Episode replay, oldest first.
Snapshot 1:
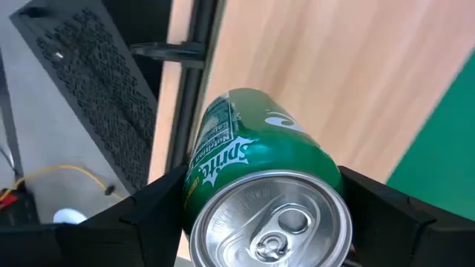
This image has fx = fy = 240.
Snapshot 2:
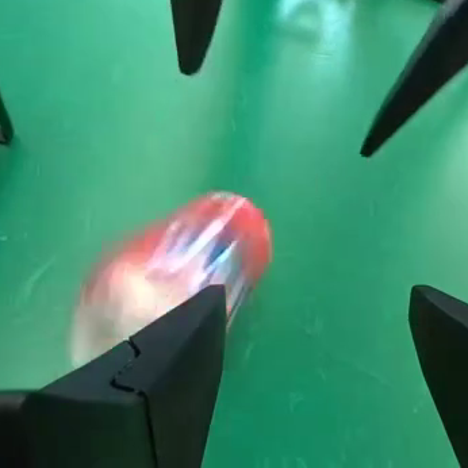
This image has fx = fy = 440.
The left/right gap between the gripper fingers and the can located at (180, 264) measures 2.1 inches left.
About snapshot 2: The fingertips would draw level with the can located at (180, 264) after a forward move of 2.9 inches.
